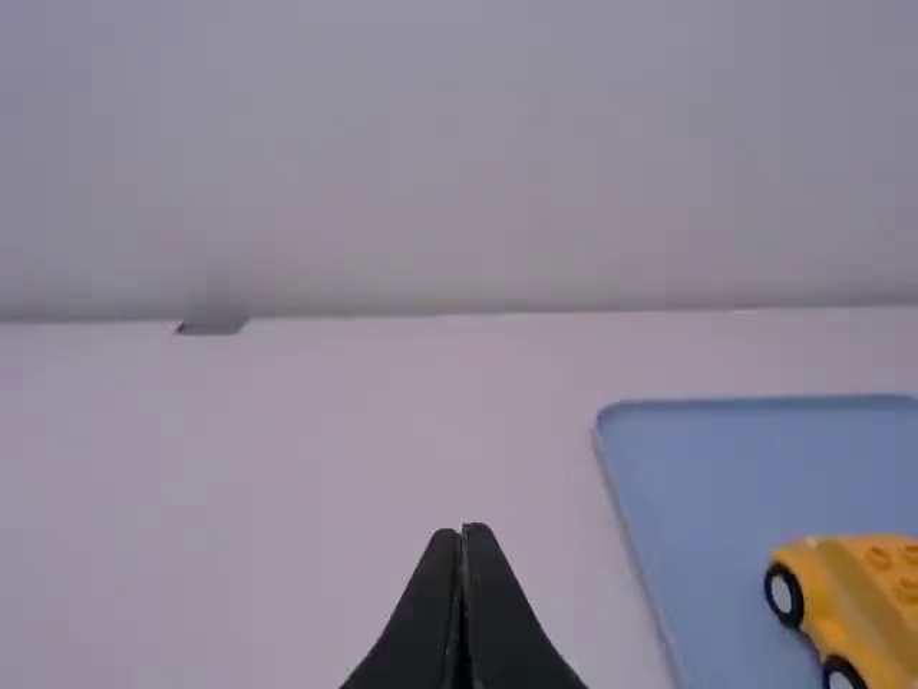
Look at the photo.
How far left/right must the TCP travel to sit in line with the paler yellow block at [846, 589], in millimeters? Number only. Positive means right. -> +174
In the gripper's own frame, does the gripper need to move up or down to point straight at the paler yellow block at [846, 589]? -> down
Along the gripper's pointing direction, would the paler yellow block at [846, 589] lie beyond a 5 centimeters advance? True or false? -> True.
